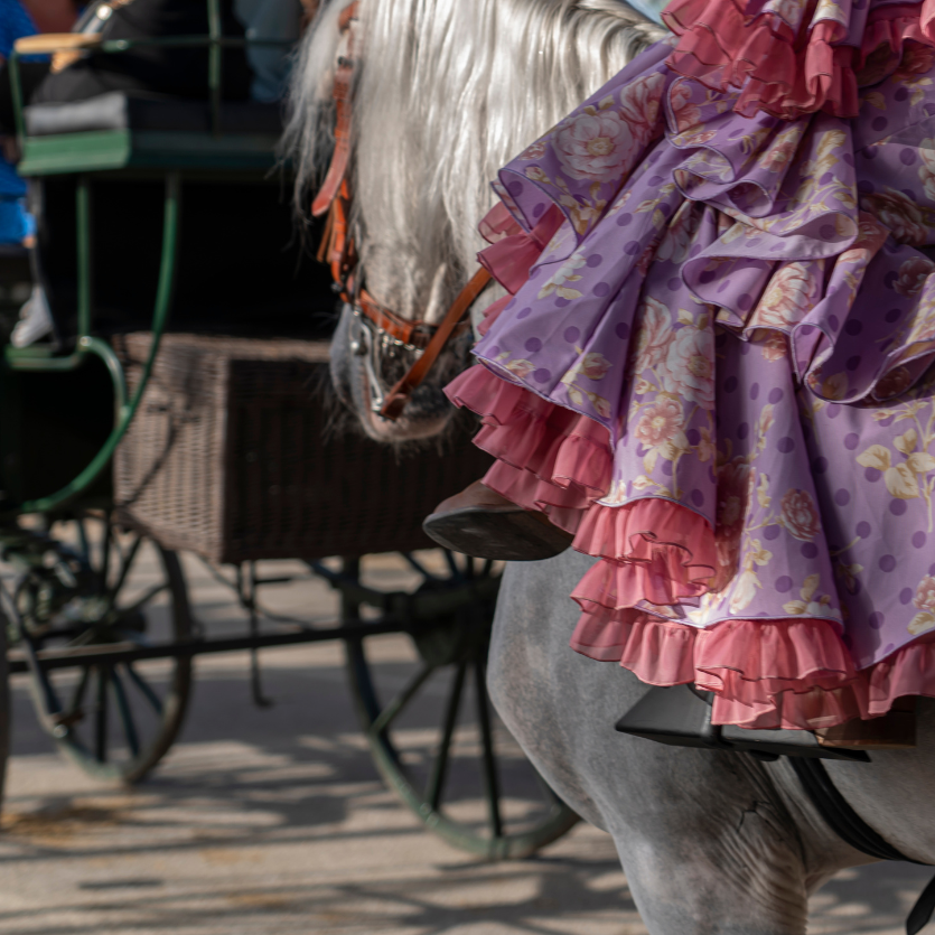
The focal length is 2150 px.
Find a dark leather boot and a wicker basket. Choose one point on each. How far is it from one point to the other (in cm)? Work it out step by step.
Dark leather boot: pixel (494, 527), depth ~ 255.0 cm
Wicker basket: pixel (268, 457), depth ~ 372.9 cm
Difference across the image ~ 53.7 cm
Depth difference = 372.9 - 255.0 = 117.9 cm
Straight-line distance = sqrt(difference across the image**2 + depth difference**2) = sqrt(53.7**2 + 117.9**2) = 129.6 cm
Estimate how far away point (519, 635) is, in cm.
272.4
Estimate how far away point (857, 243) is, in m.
2.369
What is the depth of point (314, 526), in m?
3.785
